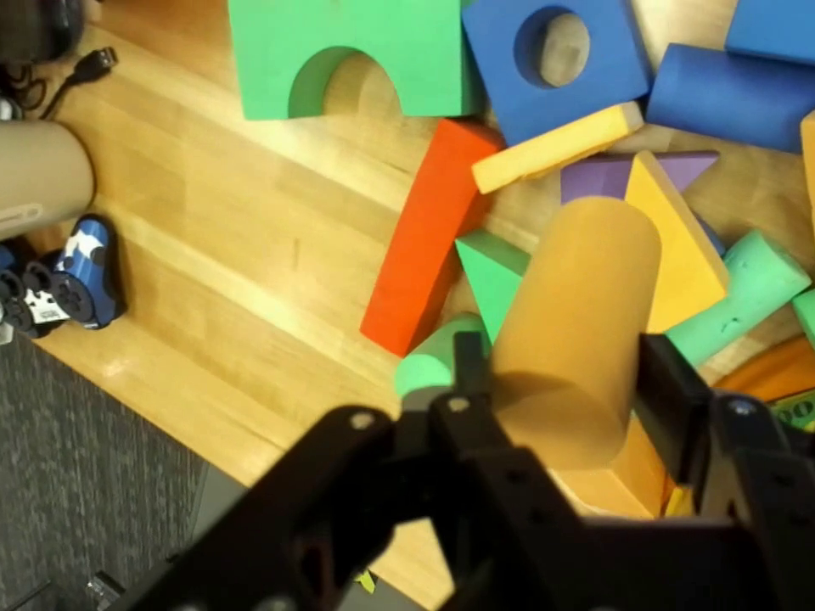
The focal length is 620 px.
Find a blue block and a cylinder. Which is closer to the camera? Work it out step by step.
Blue block: at (536, 107), depth ≈ 32.0 cm
Cylinder: at (566, 349), depth ≈ 14.6 cm
Depths: 14.6 < 32.0
Closer: cylinder
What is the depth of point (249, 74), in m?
0.379
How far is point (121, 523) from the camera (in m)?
2.624
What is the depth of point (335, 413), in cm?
11.8
